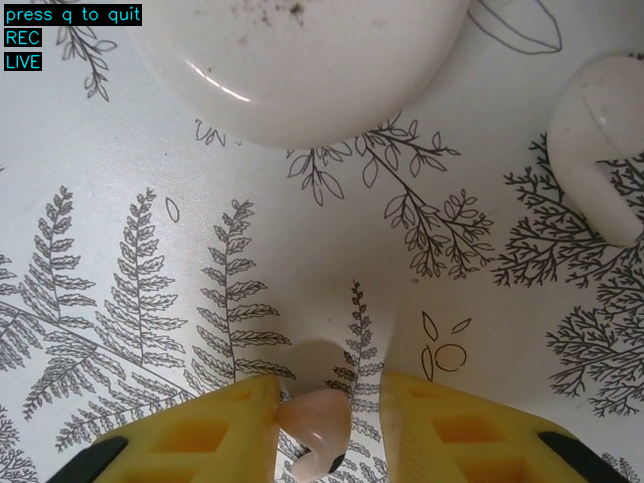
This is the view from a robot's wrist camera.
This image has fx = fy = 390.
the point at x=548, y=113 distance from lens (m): 0.068
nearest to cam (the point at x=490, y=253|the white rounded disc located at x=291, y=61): white rounded disc located at x=291, y=61
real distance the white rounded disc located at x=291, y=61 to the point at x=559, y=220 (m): 0.059
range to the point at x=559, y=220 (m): 0.075
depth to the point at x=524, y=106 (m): 0.068
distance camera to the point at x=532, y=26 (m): 0.064
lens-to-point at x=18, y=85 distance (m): 0.073
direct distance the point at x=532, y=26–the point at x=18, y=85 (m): 0.092
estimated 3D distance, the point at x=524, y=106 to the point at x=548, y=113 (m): 0.004
